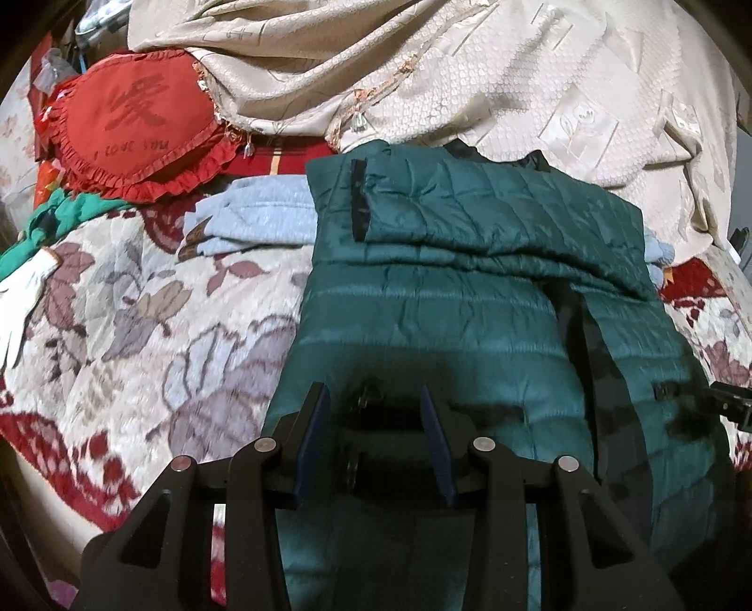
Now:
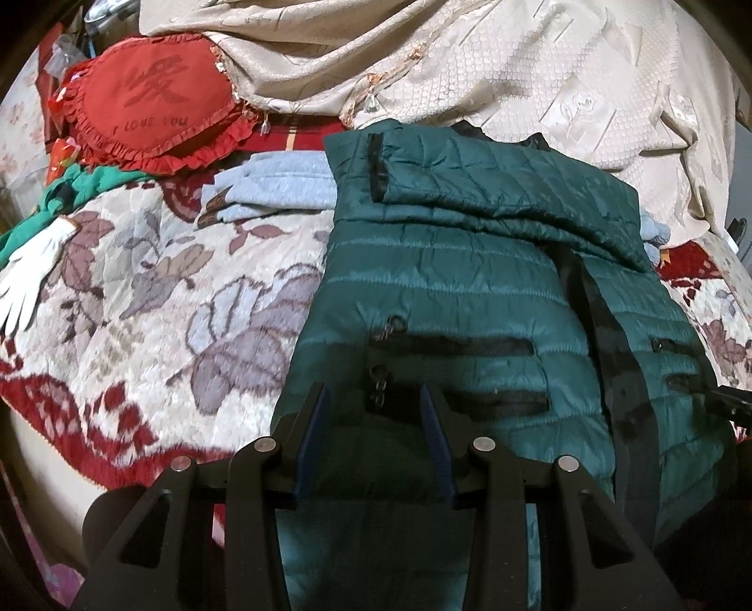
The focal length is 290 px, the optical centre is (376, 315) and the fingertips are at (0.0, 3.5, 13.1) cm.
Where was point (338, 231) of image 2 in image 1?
[315, 276]
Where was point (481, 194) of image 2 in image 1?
[473, 230]
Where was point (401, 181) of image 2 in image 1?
[383, 218]
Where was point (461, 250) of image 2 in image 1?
[450, 298]
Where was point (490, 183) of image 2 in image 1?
[484, 214]
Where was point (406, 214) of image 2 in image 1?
[389, 255]
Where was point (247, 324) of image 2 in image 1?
[221, 382]
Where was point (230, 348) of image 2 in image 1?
[204, 408]
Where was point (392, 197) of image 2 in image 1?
[374, 236]
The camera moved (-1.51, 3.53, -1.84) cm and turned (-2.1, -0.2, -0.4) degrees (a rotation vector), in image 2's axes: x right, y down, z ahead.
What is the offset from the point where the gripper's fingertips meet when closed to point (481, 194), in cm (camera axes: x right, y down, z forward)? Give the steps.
Same point in image 1: (473, 230)
Lens distortion: too large to triangulate
Depth by eye ≈ 25.1 cm
Right of the camera ≈ 10.2 cm
Down from the camera ≈ -11.7 cm
Offset = (right, down, depth) - fingertips = (10.2, -11.7, 25.1) - (0.0, 3.5, 13.1) = (10.2, -15.2, 12.0) cm
Between the fingers? no
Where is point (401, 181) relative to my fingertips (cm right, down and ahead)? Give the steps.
Same point in image 1: (383, 218)
Lens distortion: too large to triangulate
Depth by eye ≈ 25.0 cm
Right of the camera ≈ 2.3 cm
Down from the camera ≈ -12.5 cm
Offset = (right, down, depth) - fingertips = (2.3, -12.5, 25.0) - (0.0, 3.5, 13.1) = (2.3, -16.0, 11.9) cm
Between the fingers? no
